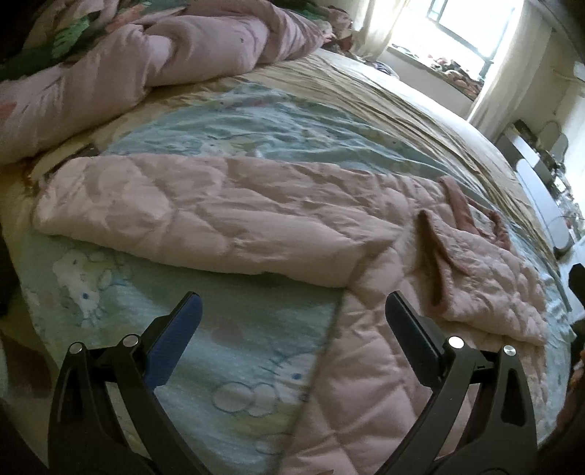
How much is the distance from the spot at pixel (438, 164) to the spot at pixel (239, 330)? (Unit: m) About 0.558 metres
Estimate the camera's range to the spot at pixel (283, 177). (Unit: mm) About 273 millimetres
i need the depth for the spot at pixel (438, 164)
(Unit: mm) About 457 millimetres
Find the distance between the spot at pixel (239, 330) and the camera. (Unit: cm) About 18.2 centimetres
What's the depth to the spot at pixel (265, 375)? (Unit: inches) About 6.3 inches
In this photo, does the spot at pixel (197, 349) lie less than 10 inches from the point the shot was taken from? Yep
